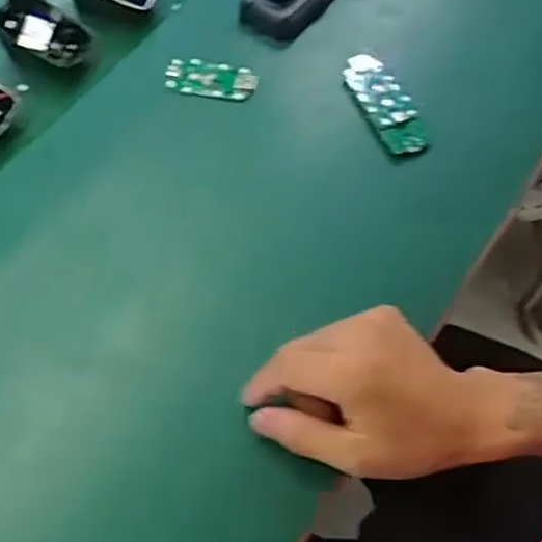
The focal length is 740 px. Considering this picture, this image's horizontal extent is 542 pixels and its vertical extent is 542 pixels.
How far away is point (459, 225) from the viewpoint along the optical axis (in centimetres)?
81.3

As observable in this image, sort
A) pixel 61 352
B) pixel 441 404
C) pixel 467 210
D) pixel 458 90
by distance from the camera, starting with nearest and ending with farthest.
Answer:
1. pixel 441 404
2. pixel 61 352
3. pixel 458 90
4. pixel 467 210

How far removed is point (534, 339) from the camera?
1.303m

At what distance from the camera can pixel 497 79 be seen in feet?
2.437

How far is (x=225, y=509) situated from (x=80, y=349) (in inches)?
6.33

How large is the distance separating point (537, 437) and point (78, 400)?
29.8 cm

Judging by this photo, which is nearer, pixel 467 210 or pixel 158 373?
pixel 158 373

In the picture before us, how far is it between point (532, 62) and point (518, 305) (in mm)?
632

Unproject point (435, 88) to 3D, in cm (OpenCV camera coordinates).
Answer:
(16.1, -17.9, 72.9)

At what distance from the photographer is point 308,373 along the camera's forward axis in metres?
0.392

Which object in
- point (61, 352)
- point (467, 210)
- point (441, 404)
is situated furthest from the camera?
point (467, 210)

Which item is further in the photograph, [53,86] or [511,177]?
[511,177]

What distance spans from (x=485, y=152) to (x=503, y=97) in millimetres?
61

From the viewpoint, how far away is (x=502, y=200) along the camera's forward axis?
32.61 inches

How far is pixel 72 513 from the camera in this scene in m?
0.516

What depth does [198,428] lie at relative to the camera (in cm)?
54.2

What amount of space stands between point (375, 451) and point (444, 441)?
37 millimetres

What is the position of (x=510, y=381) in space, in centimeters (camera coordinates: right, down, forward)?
(13.5, 6.3, 42.9)

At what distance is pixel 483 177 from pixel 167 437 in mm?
464

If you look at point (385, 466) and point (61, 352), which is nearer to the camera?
point (385, 466)

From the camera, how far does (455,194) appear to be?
79.8 centimetres

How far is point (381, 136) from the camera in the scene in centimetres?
52.9

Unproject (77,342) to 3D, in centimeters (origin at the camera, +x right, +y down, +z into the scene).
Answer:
(-13.5, 4.9, 50.9)
